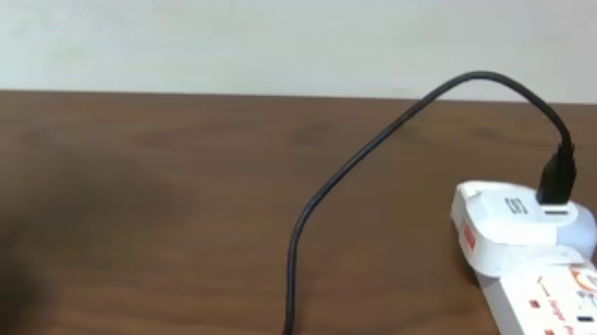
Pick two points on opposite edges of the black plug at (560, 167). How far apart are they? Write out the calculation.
Real span ≈ 3.4 cm
Edges: (551, 205), (566, 144)
Span in the image = sqrt((566 - 551)^2 + (205 - 144)^2) = 63 px
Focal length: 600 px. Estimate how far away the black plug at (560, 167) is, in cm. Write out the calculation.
Distance from the camera = focal length * real span / span in the image = 600 * 3.4 / 63 = 32.4 cm
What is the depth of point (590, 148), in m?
0.512
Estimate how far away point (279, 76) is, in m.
0.588
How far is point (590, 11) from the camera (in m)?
0.540
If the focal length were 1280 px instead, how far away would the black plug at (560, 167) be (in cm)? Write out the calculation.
Distance from the camera = focal length * real span / span in the image = 1280 * 3.4 / 63 = 69.1 cm
